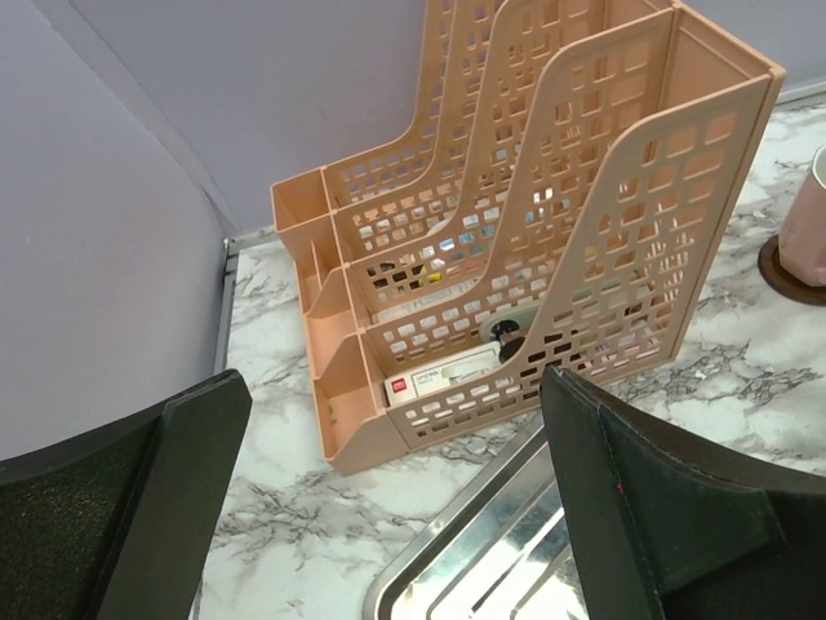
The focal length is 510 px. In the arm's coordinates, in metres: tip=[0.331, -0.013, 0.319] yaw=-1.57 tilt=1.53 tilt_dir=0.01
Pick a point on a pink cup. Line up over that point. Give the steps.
Pink cup: pixel (804, 226)
Going straight down, the gripper lands at: (493, 575)
Gap right in the picture ≈ 0.287 m
Gap up in the picture ≈ 0.230 m
Picture right, in the arm's axes = (cos(yaw), sin(yaw)) = (cos(-1.57), sin(-1.57)) = (0.001, -1.000)
Picture up, in the arm's axes = (-sin(yaw), cos(yaw)) = (1.000, 0.001)
Move = gap right × picture right + gap up × picture up = 0.287 × (0.001, -1.000) + 0.230 × (1.000, 0.001) = (0.230, -0.287) m
New position = tip + move = (0.331, -0.013) + (0.230, -0.287) = (0.561, -0.300) m
Distance to move = √(0.230² + (-0.287)²) = 0.368 m
Lined up before the move (within 0.02 m)? 0.368 ≥ 0.02, so no
